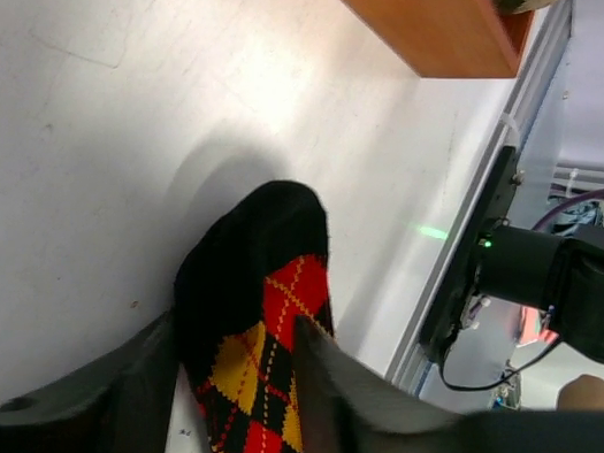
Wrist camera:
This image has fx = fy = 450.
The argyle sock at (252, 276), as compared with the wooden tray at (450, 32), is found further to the left in the image.
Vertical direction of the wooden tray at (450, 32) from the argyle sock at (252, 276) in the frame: up
